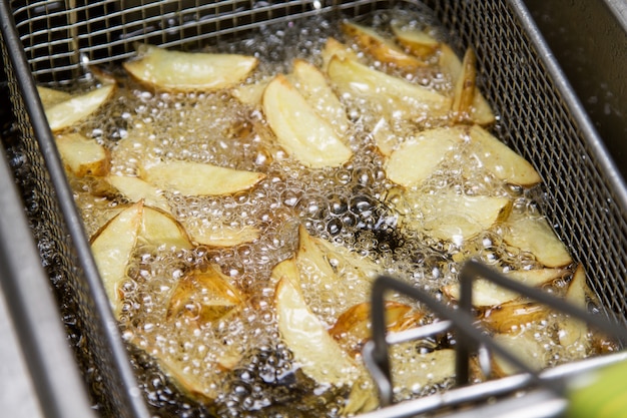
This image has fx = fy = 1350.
longest side of the golden fried potato wedge at [189, 69]: 3.1 inches
the golden fried potato wedge at [189, 69] depth from viewpoint: 33.3 inches
